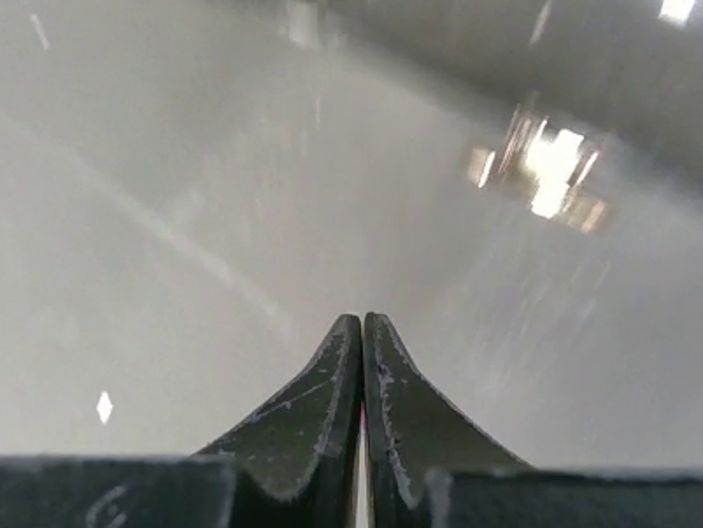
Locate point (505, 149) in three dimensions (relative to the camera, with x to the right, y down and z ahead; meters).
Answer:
(0.046, -0.034, 0.201)

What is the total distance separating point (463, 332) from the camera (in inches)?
8.59

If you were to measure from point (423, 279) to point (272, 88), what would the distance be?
7.4cm

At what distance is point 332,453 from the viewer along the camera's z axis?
7.8 centimetres

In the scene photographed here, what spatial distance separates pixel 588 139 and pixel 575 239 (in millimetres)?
31

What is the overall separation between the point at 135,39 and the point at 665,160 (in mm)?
161

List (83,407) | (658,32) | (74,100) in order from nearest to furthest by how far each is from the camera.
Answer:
(658,32) → (74,100) → (83,407)

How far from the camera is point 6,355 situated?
0.234 m

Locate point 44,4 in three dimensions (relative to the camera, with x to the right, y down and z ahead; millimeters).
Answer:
(-91, -77, 202)

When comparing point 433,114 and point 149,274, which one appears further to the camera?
point 149,274

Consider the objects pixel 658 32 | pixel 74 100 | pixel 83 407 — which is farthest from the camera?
pixel 83 407

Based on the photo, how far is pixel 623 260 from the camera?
20.8 centimetres

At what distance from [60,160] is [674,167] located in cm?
18.7

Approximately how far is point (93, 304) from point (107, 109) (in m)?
0.063

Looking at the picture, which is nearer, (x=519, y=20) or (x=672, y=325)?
(x=519, y=20)

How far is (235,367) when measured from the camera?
22.8cm

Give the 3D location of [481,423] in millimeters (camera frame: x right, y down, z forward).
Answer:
(43, 52, 226)

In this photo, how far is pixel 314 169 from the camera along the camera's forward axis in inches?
8.20

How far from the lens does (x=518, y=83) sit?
0.643 feet

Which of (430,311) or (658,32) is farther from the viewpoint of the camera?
(430,311)

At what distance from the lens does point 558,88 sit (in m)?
0.195

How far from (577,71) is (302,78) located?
0.263ft

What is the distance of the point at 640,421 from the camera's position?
221 mm
